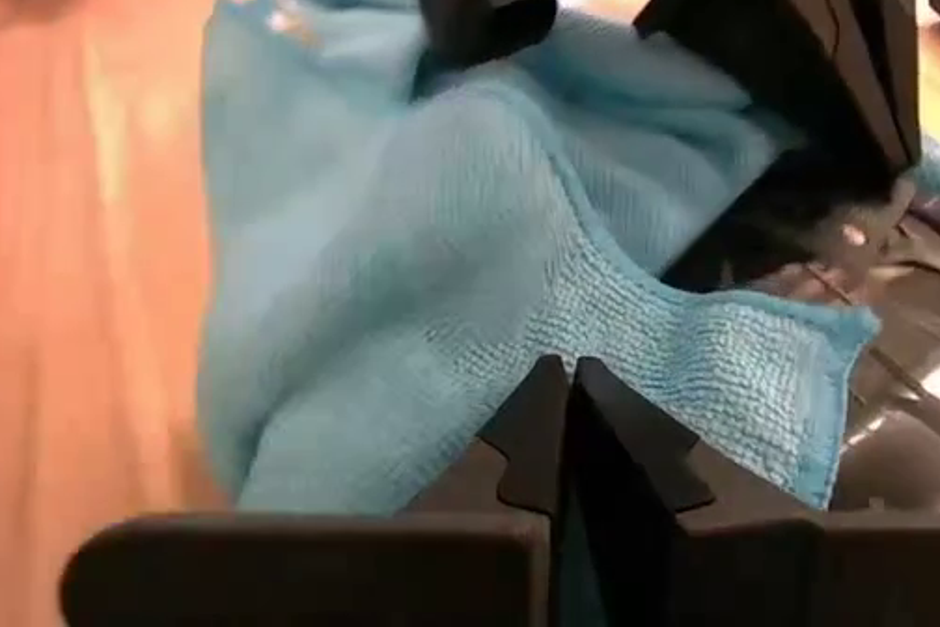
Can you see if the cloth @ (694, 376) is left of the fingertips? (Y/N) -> N
